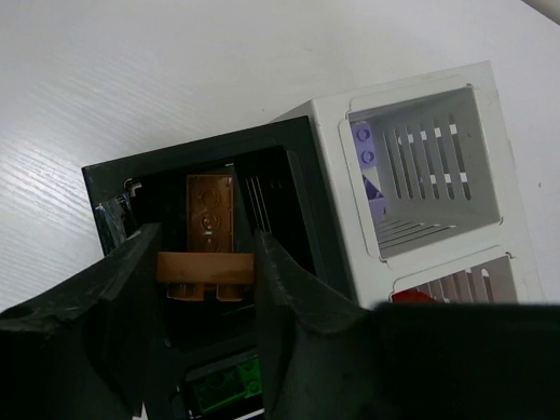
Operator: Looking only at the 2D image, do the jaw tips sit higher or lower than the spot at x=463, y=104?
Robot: lower
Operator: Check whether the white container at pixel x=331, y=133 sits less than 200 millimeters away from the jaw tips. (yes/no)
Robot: yes
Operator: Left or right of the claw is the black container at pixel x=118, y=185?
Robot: left
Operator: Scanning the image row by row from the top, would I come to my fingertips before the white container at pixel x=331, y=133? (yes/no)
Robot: no
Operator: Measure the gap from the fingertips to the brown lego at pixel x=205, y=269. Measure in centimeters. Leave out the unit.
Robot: 1.7
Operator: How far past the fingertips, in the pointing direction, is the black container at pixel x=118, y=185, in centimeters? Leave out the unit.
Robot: 3.7
